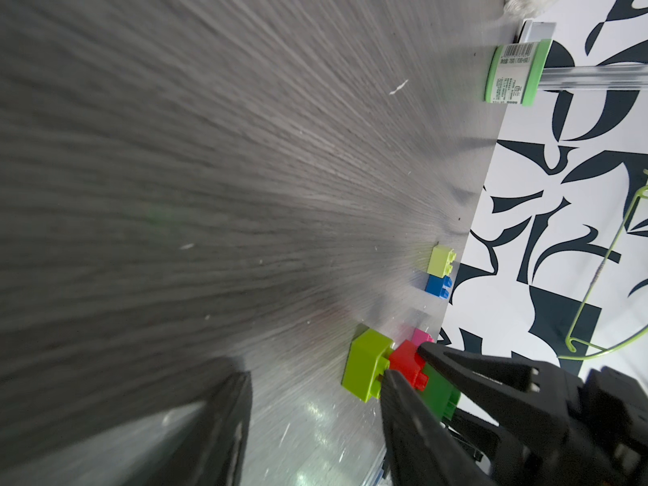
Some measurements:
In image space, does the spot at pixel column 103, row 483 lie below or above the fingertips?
In the image, the spot at pixel column 103, row 483 is below the fingertips.
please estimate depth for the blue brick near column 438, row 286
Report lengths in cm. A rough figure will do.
The camera is 35 centimeters from the blue brick near column 438, row 286.
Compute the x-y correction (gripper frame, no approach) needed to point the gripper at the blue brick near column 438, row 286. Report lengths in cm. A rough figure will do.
To center the blue brick near column 438, row 286 on the tool axis, the gripper moves 17 centimeters to the right and 13 centimeters down.
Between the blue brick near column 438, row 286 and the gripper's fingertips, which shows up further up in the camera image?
In the camera image, the blue brick near column 438, row 286 appears further up.
